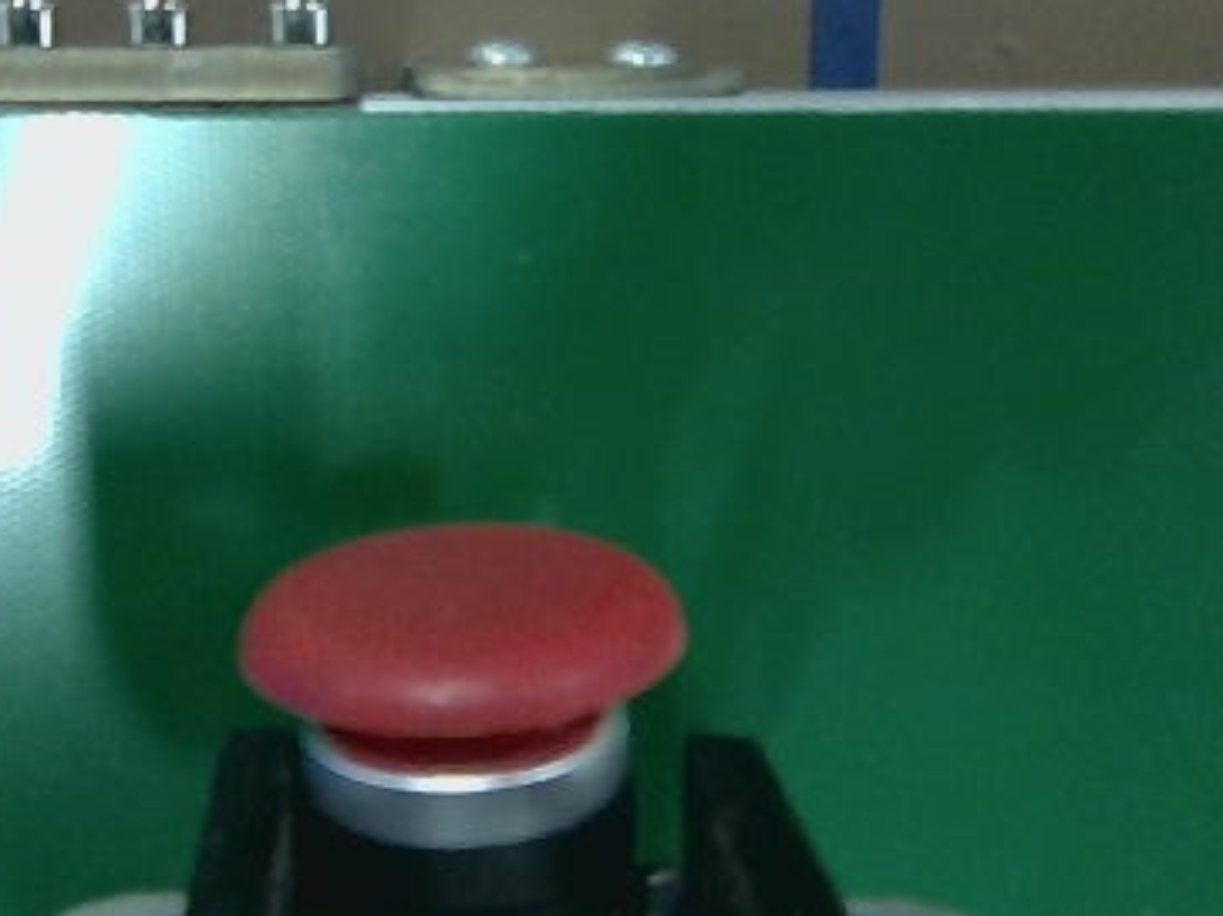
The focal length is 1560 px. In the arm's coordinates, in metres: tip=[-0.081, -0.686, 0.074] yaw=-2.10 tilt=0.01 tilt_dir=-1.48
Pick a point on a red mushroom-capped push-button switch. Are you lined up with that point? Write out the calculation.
Red mushroom-capped push-button switch: at (466, 621)
Going straight down, the gripper lands at: (514, 822)
Gap right in the picture ≈ -0.004 m
Gap up in the picture ≈ 0.027 m
Picture right, in the arm's axes = (cos(yaw), sin(yaw)) = (cos(-2.10), sin(-2.10)) = (-0.505, -0.863)
Picture up, in the arm's axes = (-sin(yaw), cos(yaw)) = (0.863, -0.505)
Move = gap right · picture right + gap up · picture up = -0.004 · (-0.505, -0.863) + 0.027 · (0.863, -0.505) = (0.025, -0.010) m
Goal = tip + move = (-0.081, -0.686) + (0.025, -0.010) = (-0.056, -0.696) m
Distance to move = √(0.025² + (-0.010)²) = 0.027 m
Lined up (within 0.02 m)? 0.027 ≥ 0.02, so no
